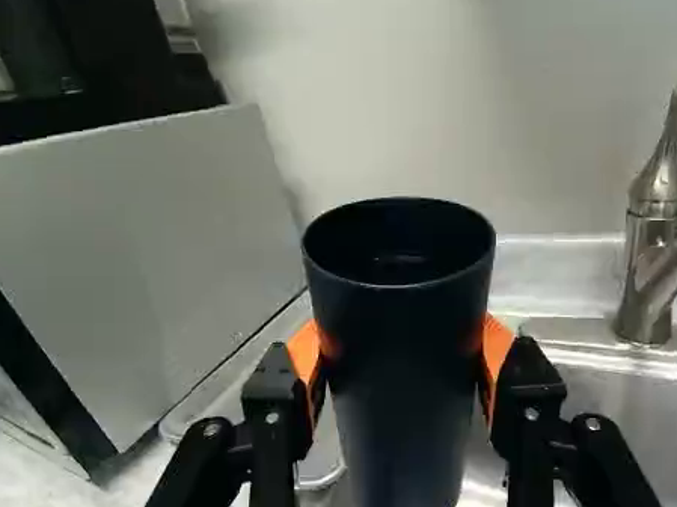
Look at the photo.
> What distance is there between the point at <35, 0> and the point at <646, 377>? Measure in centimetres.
69.6 cm
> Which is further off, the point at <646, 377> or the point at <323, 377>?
The point at <646, 377>
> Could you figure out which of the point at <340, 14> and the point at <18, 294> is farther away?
The point at <340, 14>
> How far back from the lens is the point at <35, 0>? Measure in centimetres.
36.7 cm
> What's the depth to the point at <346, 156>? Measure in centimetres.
58.0 cm
